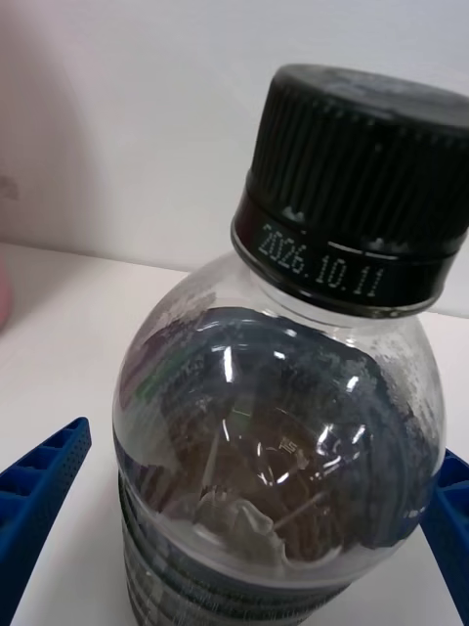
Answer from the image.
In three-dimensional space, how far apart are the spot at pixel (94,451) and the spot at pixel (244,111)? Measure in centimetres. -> Best guess: 22.2 centimetres.
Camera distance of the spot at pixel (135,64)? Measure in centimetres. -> It's 23.3 centimetres away.
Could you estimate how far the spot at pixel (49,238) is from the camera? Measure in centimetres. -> About 32.2 centimetres.
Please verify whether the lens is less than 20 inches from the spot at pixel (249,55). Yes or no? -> yes
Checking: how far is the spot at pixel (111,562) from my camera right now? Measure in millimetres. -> It's 161 millimetres away.
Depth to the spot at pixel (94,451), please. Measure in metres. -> Its depth is about 0.197 metres.
